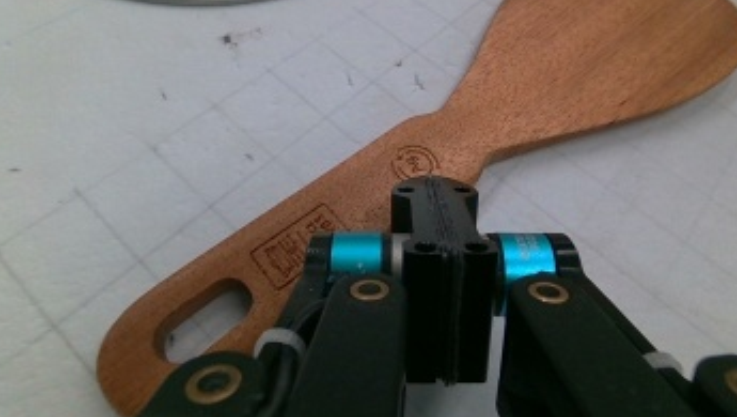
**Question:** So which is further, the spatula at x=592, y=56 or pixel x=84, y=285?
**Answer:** The spatula at x=592, y=56

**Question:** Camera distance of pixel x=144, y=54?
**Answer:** Approx. 13.5 centimetres

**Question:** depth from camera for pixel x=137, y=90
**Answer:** Approx. 12.9 centimetres

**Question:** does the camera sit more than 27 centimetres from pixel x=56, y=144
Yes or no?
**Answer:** No

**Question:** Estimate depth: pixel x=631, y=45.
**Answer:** Approx. 14.8 centimetres

